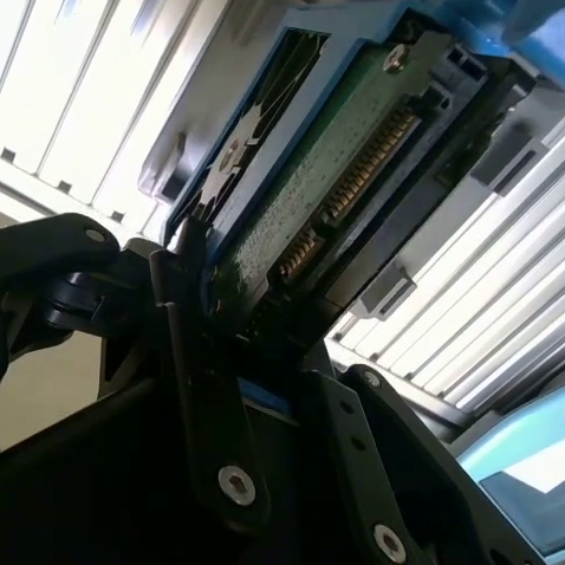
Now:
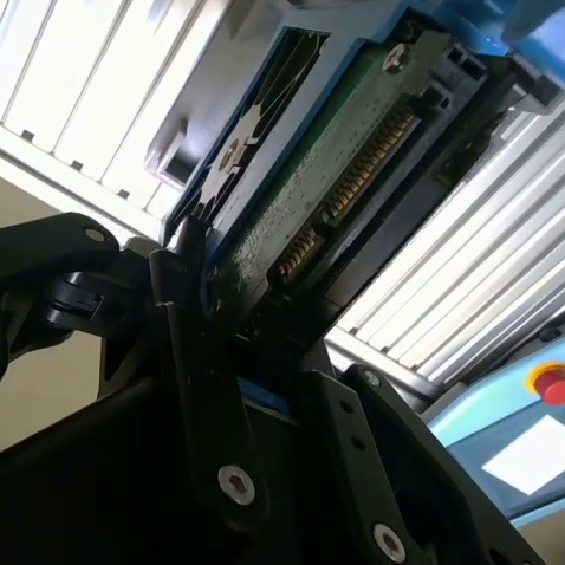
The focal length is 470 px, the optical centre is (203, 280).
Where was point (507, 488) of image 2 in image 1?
[545, 522]
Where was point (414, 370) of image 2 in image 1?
[440, 397]
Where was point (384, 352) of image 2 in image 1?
[408, 379]
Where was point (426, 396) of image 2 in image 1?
[454, 424]
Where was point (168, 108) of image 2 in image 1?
[162, 121]
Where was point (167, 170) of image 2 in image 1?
[163, 193]
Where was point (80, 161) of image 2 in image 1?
[68, 182]
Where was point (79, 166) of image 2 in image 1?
[67, 187]
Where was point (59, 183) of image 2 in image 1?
[46, 206]
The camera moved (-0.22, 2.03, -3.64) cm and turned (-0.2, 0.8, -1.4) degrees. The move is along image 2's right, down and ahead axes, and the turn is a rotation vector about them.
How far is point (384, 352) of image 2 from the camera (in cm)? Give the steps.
In image 1: (408, 379)
Lens distortion: small
Without the rotation = (408, 379) rotated by (0.2, -0.8, 1.4) degrees = (398, 382)
Disparity in y = 382 − 352 = 30 px
Pixels from centre = 382 − 280 = 102 px
Depth = (focal length × move down − pixels from centre × move ahead) ÷ disparity = (470 × 2.03 − 102 × (-3.64)) ÷ 30 = (954.1 − (-371.28)) ÷ 30 = 1325.38 ÷ 30 = 44.2 cm
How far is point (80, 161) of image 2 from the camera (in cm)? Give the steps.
In image 1: (68, 182)
Lens distortion: small
Without the rotation = (68, 182) rotated by (0.2, -0.8, 1.4) degrees = (63, 177)
Disparity in x = 63 − 80 = -17 px
Pixels from centre = 63 − 203 = -140 px
Depth = (focal length × move right − pixels from centre × move ahead) ÷ disparity = (470 × (-0.22) − (-140) × (-3.64)) ÷ (-17) = (-103.4 − 509.6) ÷ (-17) = -613 ÷ (-17) = 36.1 cm
